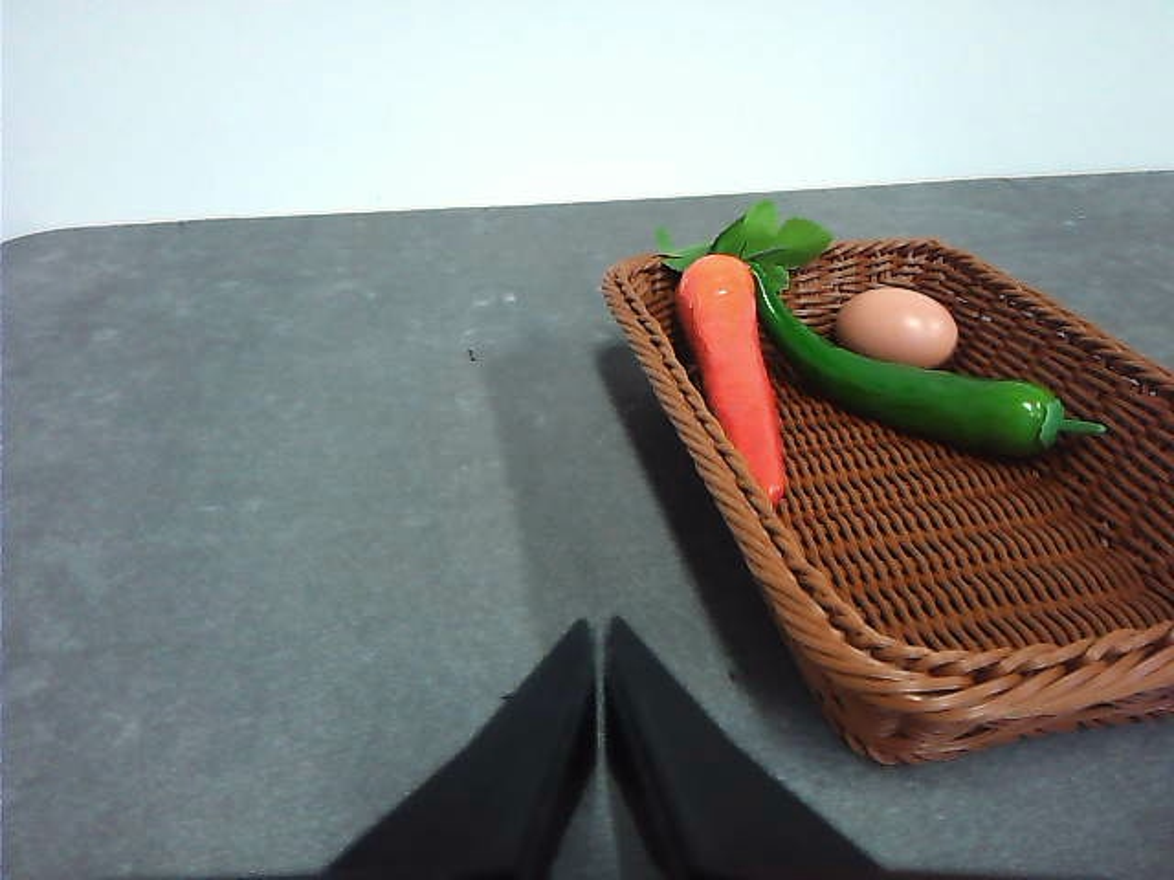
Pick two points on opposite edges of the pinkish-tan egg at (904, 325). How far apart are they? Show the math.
Real size ~ 5.7 cm
Edges: (839, 314), (956, 335)
Size in pixels = sqrt((956 - 839)**2 + (335 - 314)**2) = 119 px
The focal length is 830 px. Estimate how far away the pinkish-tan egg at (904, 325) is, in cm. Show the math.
Distance = focal length * real size / size in pixels = 830 * 5.7 / 119 = 39.8 cm
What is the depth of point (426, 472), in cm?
37.6
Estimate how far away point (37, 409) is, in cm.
42.3
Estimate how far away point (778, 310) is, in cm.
41.4
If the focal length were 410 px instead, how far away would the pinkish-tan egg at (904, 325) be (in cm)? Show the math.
Distance = focal length * real size / size in pixels = 410 * 5.7 / 119 = 19.6 cm
